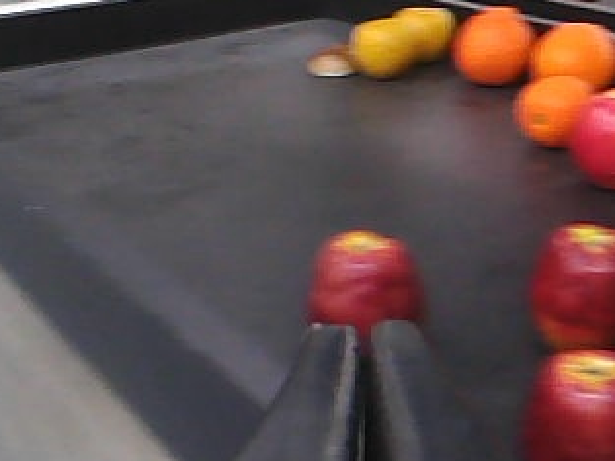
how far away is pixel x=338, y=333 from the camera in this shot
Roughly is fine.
Pixel x=338, y=333 lies at roughly 112mm from the camera.
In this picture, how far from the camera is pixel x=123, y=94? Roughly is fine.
Along the camera's viewing axis, pixel x=123, y=94 is 1186mm out.
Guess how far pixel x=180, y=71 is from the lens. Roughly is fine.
The z-distance from the camera to pixel x=180, y=71 is 1280mm.
